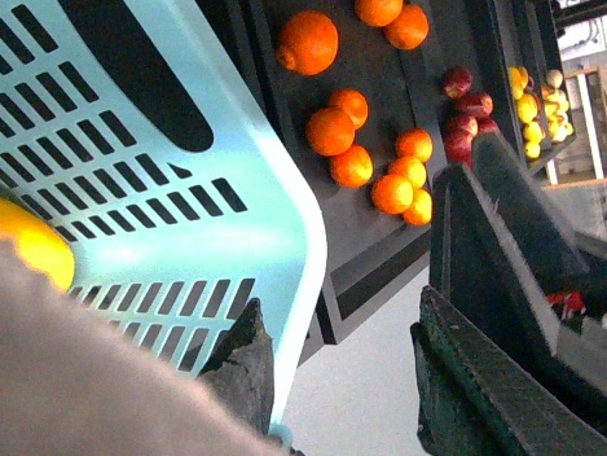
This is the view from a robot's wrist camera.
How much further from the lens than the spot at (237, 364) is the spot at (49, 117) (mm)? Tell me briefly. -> Estimated 179 mm.
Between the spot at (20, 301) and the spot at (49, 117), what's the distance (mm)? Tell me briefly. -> They're about 198 mm apart.
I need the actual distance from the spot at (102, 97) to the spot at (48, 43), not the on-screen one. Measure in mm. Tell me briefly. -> roughly 31 mm
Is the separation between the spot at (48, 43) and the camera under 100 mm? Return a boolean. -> False
